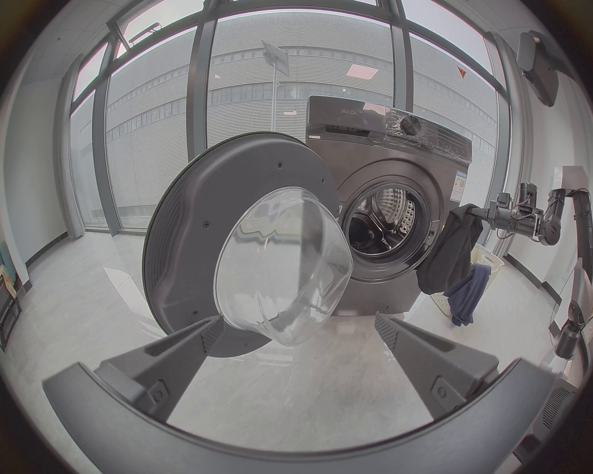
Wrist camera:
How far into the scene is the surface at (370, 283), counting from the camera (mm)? 599 millimetres
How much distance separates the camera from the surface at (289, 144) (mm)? 218 millimetres
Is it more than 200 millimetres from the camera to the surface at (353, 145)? yes
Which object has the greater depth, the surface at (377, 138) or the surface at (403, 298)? the surface at (403, 298)
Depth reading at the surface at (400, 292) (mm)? 619 millimetres
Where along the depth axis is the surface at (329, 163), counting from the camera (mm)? 410 millimetres
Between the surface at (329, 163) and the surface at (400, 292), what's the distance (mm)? 623 millimetres
